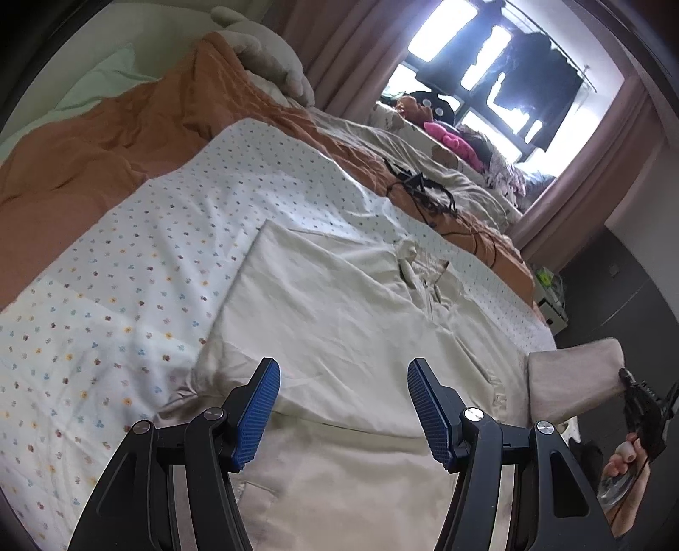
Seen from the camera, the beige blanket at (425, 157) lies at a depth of 1033 millimeters.
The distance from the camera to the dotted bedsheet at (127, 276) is 235 millimeters.
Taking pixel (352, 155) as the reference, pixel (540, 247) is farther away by 742 millimeters.
